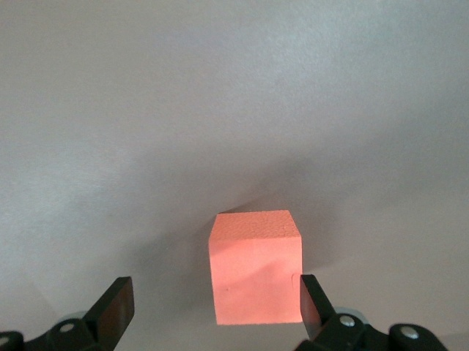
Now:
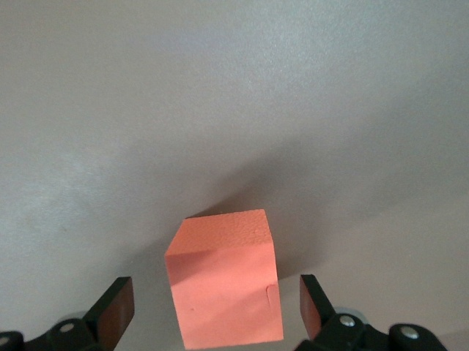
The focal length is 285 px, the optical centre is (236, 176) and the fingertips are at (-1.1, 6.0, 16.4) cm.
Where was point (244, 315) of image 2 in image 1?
[271, 298]
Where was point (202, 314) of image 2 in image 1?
[235, 294]
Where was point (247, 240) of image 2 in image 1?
[278, 233]
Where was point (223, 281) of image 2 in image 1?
[256, 267]
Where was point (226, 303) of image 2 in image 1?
[256, 286]
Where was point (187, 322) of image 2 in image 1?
[221, 300]
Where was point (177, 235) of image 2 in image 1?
[215, 226]
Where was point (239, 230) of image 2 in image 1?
[270, 226]
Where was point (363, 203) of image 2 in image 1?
[374, 208]
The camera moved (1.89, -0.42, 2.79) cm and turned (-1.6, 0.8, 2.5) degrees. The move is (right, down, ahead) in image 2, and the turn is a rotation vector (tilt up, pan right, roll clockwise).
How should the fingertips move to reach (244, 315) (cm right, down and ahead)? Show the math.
In image 1: (271, 298)
Lens distortion: small
Without the rotation = (271, 298) rotated by (1.6, -0.8, -2.5) degrees = (272, 287)
Parallax in x = 272 − 244 = 28 px
Pixels from centre = 272 − 236 = 36 px
Depth = (focal length × move right − pixels from centre × move ahead) / parallax = (285 × 1.89 − 36 × 2.79) / 28 = (538.65 − 100.44) / 28 = 438.21 / 28 = 15.7 cm
Right of the camera = (x − centre x) × depth / focal length = (244 − 236) × 15.7 / 285 = 0.4 cm
Down from the camera = (y − centre y) × depth / focal length = (315 − 176) × 15.7 / 285 = 7.7 cm
From the fingertips = (right, down, depth) − fingertips = (0.4, 7.7, 15.7) − (-1.1, 6.0, 16.4) = (1.5, 1.7, -0.7) cm
Would the fingertips close on that exact spot? maybe
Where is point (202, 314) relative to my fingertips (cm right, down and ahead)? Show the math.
In image 1: (235, 294)
Lens distortion: small
Without the rotation = (235, 294) rotated by (1.6, -0.8, -2.5) degrees = (236, 285)
Parallax in x = 236 − 202 = 34 px
Pixels from centre = 236 − 236 = 0 px
Depth = (focal length × move right − pixels from centre × move ahead) / parallax = (285 × 1.89 − 0 × 2.79) / 34 = (538.65 − 0) / 34 = 538.65 / 34 = 15.8 cm
Right of the camera = (x − centre x) × depth / focal length = (202 − 236) × 15.8 / 285 = -1.9 cm
Down from the camera = (y − centre y) × depth / focal length = (314 − 176) × 15.8 / 285 = 7.7 cm
From the fingertips = (right, down, depth) − fingertips = (-1.9, 7.7, 15.8) − (-1.1, 6.0, 16.4) = (-0.8, 1.7, -0.6) cm
Would the fingertips close on that exact spot? maybe
